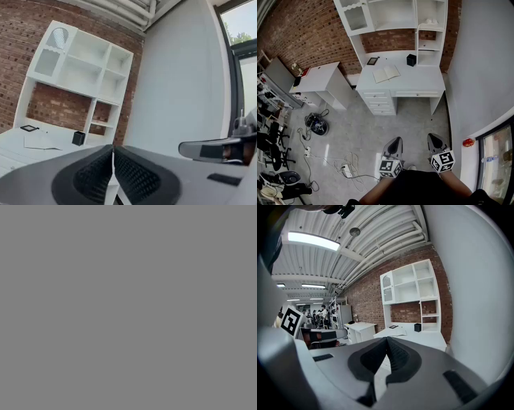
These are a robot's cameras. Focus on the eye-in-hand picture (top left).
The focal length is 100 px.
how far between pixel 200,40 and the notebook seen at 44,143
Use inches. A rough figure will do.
68 inches.

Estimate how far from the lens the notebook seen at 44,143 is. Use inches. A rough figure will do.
28 inches.

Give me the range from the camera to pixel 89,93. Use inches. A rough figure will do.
39 inches.

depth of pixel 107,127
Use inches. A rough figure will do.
51 inches.

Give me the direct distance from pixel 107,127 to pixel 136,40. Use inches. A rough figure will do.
58 inches.

